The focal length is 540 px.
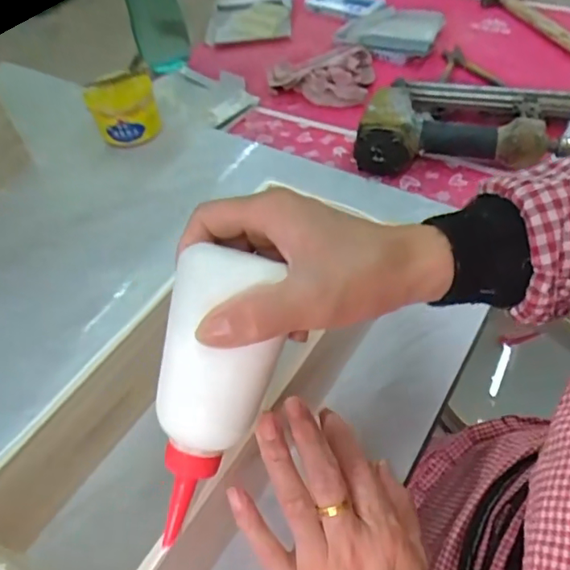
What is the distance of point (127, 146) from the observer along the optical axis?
66.0cm

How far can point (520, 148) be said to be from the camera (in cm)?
55.5

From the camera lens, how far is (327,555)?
30.0cm

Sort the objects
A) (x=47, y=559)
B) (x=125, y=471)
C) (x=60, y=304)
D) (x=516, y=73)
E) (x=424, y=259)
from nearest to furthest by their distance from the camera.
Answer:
(x=424, y=259) < (x=47, y=559) < (x=125, y=471) < (x=60, y=304) < (x=516, y=73)

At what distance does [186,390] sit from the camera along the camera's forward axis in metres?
0.266

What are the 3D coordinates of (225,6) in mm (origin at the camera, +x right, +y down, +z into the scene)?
(-102, -474, 915)

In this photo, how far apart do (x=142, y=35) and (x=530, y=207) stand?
74.7 cm

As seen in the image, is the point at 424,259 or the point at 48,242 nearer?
the point at 424,259

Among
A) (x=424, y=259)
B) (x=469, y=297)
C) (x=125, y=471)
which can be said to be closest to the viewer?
(x=424, y=259)

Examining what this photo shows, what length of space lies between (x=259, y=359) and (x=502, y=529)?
0.207 m

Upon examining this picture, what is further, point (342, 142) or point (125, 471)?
point (342, 142)

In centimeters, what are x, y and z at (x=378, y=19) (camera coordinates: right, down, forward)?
(14.2, -40.1, 81.3)

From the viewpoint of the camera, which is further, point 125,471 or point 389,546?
point 125,471

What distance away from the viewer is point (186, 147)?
655 mm

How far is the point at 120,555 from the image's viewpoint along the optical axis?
0.378m

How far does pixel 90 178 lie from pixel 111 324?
0.215 meters

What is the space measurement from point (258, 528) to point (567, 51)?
788 mm

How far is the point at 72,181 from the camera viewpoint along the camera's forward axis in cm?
61.5

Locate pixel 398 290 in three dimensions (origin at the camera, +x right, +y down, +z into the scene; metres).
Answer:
(0.056, 0.003, 0.264)

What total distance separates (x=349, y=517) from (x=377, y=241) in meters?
0.156

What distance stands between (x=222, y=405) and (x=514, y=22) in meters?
0.803

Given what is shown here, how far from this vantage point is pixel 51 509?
38.2 centimetres

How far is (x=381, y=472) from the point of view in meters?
0.358
